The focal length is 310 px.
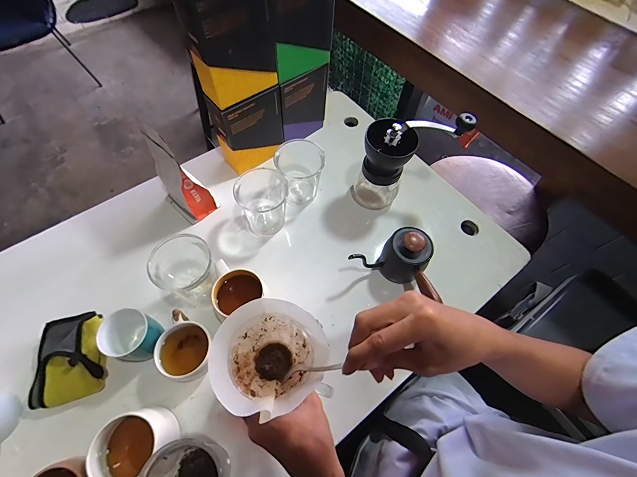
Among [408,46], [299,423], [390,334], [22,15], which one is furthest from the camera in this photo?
[22,15]

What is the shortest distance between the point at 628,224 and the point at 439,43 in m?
0.457

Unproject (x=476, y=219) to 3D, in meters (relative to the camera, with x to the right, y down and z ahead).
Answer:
(0.318, -0.039, 0.623)

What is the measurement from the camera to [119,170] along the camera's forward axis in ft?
5.494

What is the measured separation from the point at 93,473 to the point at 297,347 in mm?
277

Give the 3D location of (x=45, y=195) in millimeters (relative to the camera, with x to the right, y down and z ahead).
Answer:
(-1384, -216, 1569)

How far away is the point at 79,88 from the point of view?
6.118 feet

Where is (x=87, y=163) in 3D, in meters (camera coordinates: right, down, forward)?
(-1.239, -0.403, 1.656)

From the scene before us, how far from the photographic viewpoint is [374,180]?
0.556m

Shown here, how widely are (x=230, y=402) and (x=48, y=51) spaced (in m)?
2.588

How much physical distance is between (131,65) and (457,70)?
2125mm

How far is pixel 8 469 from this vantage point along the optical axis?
1.395 ft

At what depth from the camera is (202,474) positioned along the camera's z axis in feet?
1.302

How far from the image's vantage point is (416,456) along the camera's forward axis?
389 mm

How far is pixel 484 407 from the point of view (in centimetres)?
44.7

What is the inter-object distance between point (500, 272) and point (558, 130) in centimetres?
25.6

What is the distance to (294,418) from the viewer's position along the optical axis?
0.328 meters

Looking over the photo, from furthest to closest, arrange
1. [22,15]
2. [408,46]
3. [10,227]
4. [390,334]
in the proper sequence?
[22,15] > [10,227] > [408,46] > [390,334]

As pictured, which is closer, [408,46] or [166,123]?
[408,46]

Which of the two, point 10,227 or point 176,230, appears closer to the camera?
point 176,230

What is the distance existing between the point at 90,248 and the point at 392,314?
0.561 m

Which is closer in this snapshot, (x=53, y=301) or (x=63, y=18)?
(x=53, y=301)

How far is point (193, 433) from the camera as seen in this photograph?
0.434 metres
